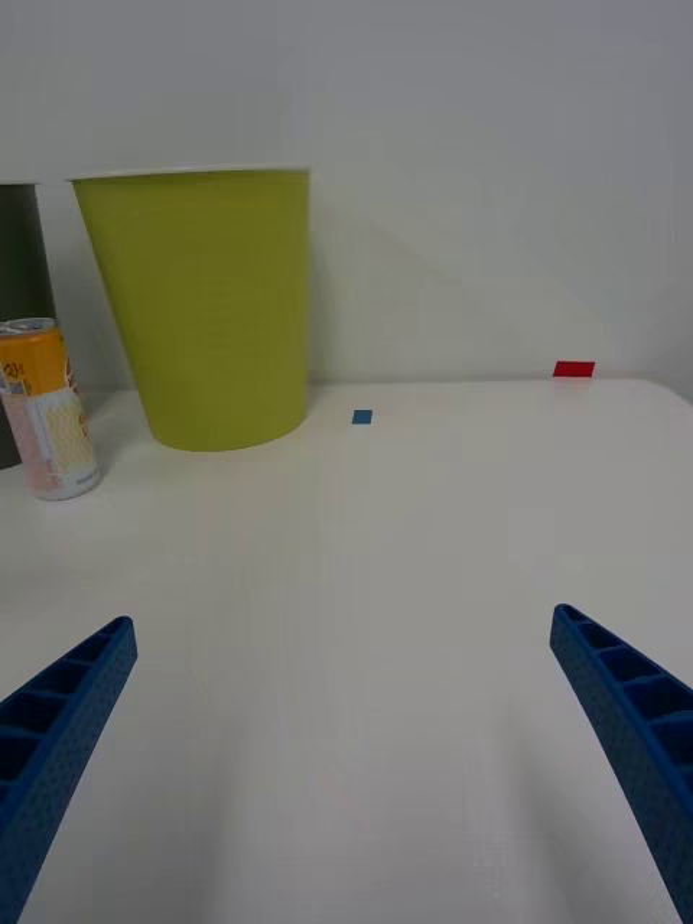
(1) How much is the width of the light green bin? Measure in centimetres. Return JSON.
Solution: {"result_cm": 16.7}
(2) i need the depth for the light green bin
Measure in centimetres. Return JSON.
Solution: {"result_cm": 44.3}
